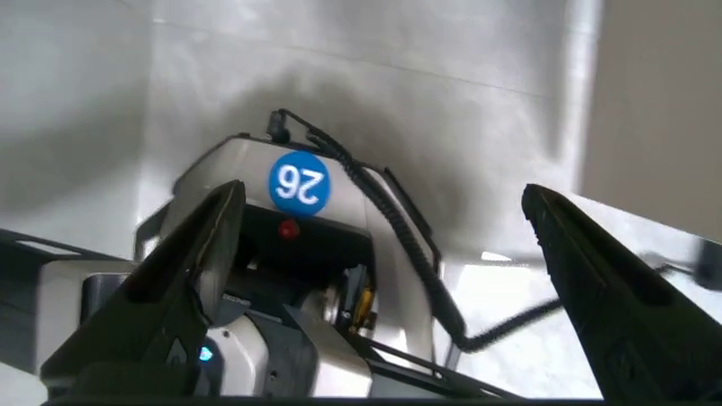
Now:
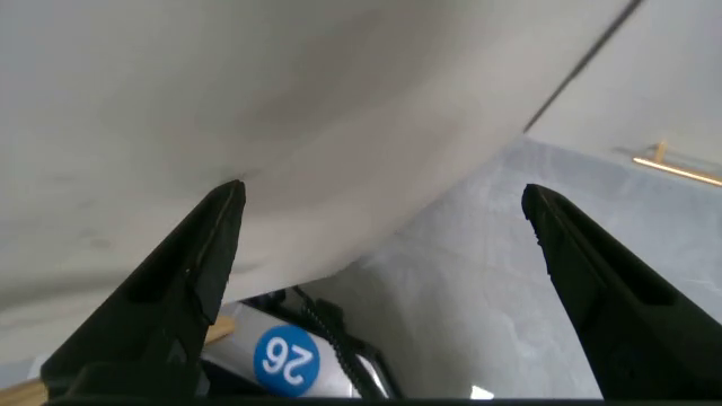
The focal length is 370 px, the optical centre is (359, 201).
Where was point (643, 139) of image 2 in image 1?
out of view
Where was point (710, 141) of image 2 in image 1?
out of view
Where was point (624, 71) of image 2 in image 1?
out of view
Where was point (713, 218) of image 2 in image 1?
out of view
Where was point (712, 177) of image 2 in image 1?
out of view
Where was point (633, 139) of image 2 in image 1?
out of view
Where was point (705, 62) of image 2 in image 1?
out of view
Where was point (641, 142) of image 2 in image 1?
out of view
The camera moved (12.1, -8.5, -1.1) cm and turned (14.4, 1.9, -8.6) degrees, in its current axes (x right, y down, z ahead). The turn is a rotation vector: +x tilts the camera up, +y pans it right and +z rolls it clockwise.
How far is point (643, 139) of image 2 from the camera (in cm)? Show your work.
Match in image 1: out of view, so can't triangulate
Depth ≈ 48.8 cm
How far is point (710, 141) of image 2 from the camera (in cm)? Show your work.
Match in image 1: out of view, so can't triangulate
Depth ≈ 44.0 cm
